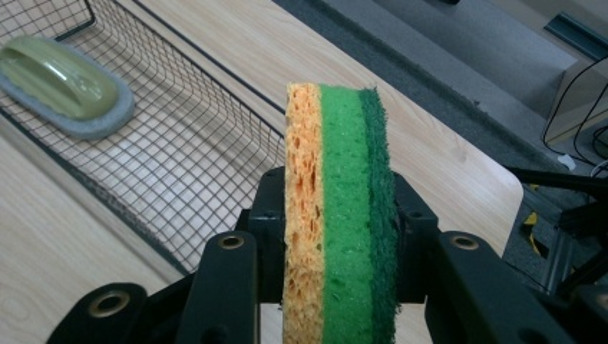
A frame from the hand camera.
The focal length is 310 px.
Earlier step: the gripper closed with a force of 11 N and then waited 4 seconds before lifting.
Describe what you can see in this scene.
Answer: A black gripper is above a light wood-look table, with a striped sponge between its fingers. A wire basket with a green-handled scrubber in it sits on the table. Past the table's edge there is a grey floor with some dark equipment and cables.
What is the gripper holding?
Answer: A layered orange and green sponge.
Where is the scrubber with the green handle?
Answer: The scrubber with the green handle is in the wire basket.
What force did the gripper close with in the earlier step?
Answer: 11 N
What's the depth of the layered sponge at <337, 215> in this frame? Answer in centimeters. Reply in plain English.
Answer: The layered sponge at <337, 215> sits about 7 centimeters away.
